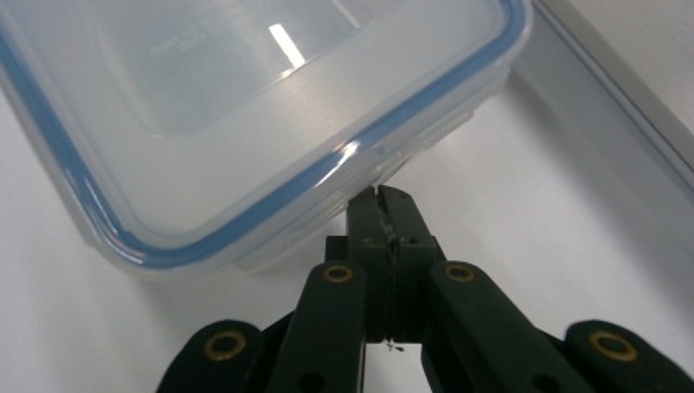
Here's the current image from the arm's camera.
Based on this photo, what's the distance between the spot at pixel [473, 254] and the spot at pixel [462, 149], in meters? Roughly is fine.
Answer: 0.05 m
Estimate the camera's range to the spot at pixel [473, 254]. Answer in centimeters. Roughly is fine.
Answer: 15 cm
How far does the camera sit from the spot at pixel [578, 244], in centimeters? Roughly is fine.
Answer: 15 cm
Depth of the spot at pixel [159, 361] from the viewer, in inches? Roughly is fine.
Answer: 5 in
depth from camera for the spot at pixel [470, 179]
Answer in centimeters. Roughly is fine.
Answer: 16 cm
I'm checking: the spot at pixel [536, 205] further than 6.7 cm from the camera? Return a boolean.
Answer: True
